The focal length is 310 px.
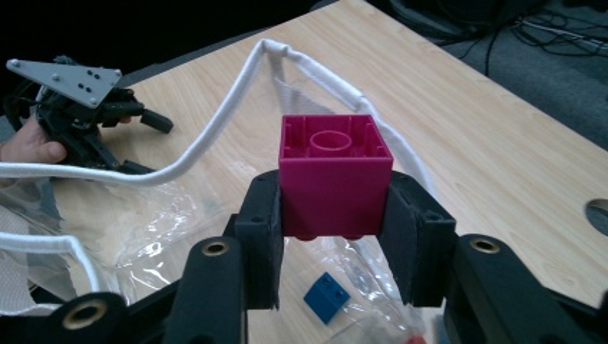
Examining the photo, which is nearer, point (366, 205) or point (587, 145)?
point (366, 205)

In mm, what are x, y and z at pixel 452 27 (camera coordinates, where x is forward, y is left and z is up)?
(1564, -753, 730)

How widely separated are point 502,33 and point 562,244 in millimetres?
1659

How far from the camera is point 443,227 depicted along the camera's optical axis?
0.233 ft

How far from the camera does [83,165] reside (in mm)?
348

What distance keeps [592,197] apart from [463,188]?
0.14 meters

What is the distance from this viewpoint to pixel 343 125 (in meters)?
0.11

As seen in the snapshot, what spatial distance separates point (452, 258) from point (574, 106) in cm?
163.5

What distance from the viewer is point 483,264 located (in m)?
0.06

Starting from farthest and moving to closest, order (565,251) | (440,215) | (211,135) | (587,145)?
(587,145), (565,251), (211,135), (440,215)

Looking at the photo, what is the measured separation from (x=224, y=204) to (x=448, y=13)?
1.61m

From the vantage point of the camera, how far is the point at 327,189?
0.09 metres

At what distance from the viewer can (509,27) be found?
159.3 centimetres

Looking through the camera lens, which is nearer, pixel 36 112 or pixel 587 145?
pixel 36 112

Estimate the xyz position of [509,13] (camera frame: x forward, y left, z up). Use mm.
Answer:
(1462, -976, 751)

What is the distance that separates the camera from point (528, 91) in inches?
52.62

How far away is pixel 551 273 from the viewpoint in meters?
0.30

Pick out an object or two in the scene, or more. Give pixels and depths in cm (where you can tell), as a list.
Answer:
- white-trimmed clear plastic bag (217, 136)
- magenta block (337, 178): 9.0 cm
